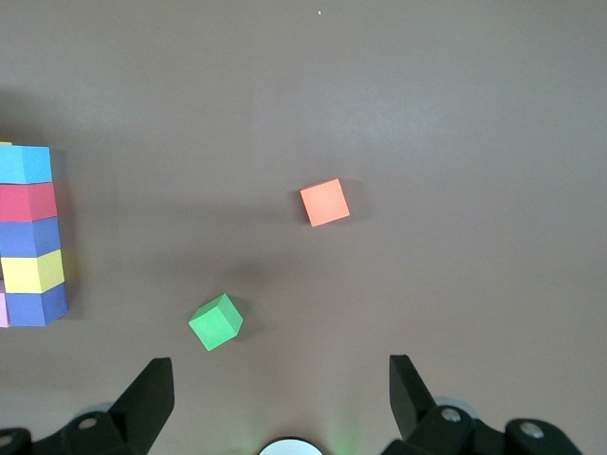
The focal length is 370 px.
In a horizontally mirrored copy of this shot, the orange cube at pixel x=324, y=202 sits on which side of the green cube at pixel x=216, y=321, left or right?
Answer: left
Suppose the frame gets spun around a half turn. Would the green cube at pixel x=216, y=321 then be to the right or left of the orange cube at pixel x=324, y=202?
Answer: right
